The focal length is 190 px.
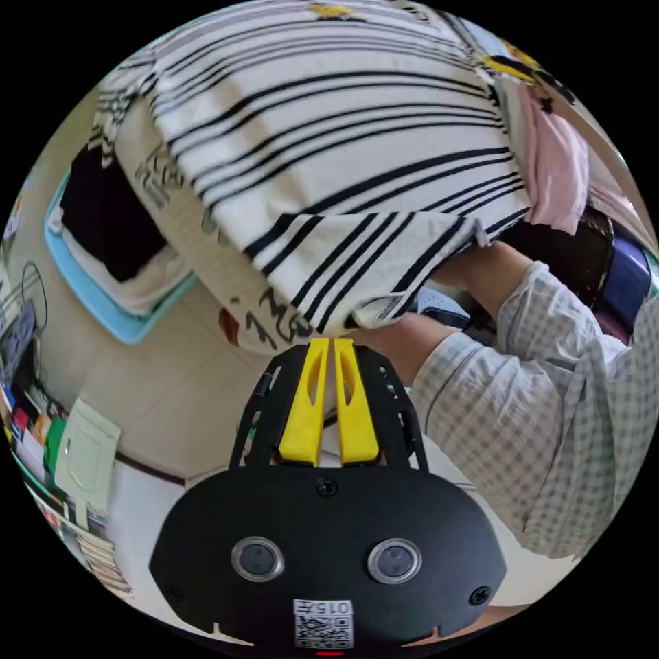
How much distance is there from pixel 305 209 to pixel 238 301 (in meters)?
0.138

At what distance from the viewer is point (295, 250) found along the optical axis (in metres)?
0.196

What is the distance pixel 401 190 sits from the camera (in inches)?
7.43

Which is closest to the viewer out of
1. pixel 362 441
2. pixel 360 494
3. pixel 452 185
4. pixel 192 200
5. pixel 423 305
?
pixel 360 494

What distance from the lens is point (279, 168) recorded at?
0.144m

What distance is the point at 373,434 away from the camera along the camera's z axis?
6.7 centimetres

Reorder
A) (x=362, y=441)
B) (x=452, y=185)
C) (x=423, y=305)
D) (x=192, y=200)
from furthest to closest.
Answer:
(x=423, y=305)
(x=452, y=185)
(x=192, y=200)
(x=362, y=441)

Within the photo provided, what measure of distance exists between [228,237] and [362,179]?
6.27 inches

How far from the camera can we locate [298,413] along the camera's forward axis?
7.5cm

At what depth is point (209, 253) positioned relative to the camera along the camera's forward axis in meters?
0.183

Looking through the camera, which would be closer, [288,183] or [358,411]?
[358,411]

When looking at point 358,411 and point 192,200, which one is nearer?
point 358,411

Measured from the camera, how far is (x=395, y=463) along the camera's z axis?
0.186ft

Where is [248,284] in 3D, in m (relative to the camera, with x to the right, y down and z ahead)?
(-0.100, -0.062, 0.211)

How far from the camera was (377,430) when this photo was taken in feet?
0.224

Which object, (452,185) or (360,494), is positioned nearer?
(360,494)

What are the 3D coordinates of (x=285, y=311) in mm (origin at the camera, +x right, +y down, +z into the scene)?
(-60, -31, 238)

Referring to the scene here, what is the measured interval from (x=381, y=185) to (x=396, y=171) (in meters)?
0.031

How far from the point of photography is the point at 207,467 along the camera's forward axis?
1.134 meters

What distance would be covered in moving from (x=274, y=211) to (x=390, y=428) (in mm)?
212

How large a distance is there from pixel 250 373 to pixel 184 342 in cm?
34.5

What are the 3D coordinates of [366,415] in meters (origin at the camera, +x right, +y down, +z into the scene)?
(0.014, 0.032, 0.074)

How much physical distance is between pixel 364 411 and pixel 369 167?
241 millimetres
